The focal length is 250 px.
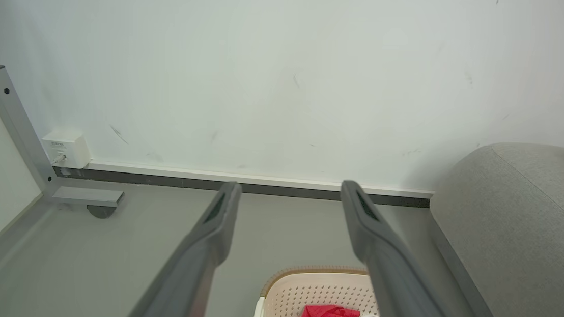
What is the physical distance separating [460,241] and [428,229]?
0.151 m

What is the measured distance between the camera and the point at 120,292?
0.499m

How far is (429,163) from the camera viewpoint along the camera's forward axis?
28.44 inches

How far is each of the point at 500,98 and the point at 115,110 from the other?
3.136 ft

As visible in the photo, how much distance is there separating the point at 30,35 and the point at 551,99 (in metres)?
1.239

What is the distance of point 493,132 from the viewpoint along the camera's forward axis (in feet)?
2.180

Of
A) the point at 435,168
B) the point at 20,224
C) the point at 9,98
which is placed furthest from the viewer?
the point at 435,168

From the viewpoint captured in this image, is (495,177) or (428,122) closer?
(495,177)

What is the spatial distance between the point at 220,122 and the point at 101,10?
32.9 cm

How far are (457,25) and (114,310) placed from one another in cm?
89.4

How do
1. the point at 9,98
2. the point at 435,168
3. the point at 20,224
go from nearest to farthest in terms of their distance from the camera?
the point at 9,98 → the point at 20,224 → the point at 435,168

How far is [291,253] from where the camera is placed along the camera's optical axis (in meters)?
0.615

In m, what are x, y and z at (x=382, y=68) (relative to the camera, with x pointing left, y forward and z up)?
(-0.225, 0.561, 0.203)

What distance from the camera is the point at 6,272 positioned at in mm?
498

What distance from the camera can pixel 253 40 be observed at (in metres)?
0.521

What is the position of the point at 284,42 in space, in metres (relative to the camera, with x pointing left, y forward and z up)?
(-0.005, 0.526, 0.246)

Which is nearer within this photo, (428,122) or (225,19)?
(225,19)

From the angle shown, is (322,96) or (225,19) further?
(322,96)

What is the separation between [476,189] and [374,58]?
35.0 centimetres

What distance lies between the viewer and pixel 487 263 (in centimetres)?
47.1

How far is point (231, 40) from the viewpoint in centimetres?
52.2

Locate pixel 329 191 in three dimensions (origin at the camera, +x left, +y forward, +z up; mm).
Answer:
(-141, 769, -99)

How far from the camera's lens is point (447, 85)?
1.918 ft
